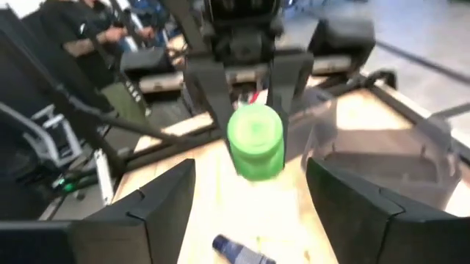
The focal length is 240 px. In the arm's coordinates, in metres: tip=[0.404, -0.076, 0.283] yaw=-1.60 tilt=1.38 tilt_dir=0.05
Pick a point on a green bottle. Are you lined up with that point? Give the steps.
Green bottle: pixel (255, 123)
Going straight down, the gripper lands at: (256, 171)
Offset right in the image: about 0.008 m
Offset up in the image: about -0.003 m
Image right, in the arm's axes = (cos(yaw), sin(yaw)) = (cos(-1.60), sin(-1.60)) = (-0.029, -1.000)
Image up, in the arm's axes = (-sin(yaw), cos(yaw)) = (1.000, -0.029)
Move = offset right * image right + offset up * image up = 0.008 * (-0.029, -1.000) + (-0.003) * (1.000, -0.029) = (-0.003, -0.008) m
Goal = tip + move = (0.404, -0.076) + (-0.003, -0.008) = (0.401, -0.084) m
Distance to move = sqrt((-0.003)^2 + (-0.008)^2) = 0.009 m
Lined up (within 0.02 m)? 0.009 < 0.02, so yes
